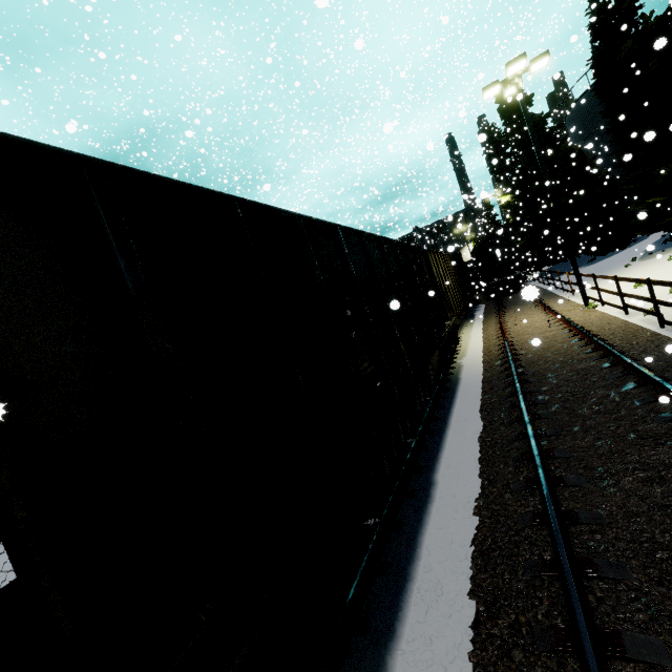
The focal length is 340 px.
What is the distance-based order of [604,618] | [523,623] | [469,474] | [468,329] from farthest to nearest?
[468,329] > [469,474] > [523,623] > [604,618]

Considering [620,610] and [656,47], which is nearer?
[620,610]

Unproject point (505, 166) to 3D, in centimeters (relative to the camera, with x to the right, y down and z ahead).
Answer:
(1689, -1689, 3347)

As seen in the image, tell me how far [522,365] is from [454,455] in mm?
4638

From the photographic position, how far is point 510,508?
4277 mm

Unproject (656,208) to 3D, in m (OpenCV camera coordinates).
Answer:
(15.99, -6.36, 16.75)

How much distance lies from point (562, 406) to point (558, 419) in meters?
0.54

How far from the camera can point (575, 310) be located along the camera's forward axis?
46.0 feet

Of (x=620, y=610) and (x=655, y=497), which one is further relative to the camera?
(x=655, y=497)

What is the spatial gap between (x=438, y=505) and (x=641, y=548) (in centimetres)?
222

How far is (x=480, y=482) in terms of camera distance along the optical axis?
511 centimetres

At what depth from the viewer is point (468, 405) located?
8.12 m

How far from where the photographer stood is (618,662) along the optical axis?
2404mm

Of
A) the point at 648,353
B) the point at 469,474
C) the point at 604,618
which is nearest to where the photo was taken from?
the point at 604,618

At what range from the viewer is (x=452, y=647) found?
9.68ft

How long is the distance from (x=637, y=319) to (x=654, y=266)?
7312mm

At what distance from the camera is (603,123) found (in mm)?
25969

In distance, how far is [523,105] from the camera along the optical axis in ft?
44.5

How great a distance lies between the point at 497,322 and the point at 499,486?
1409 cm

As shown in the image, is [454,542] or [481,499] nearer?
[454,542]

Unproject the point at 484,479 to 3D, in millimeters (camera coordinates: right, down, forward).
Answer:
(2275, 2194, 5145)

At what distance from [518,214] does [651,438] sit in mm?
34413

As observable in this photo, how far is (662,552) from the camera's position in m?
3.06
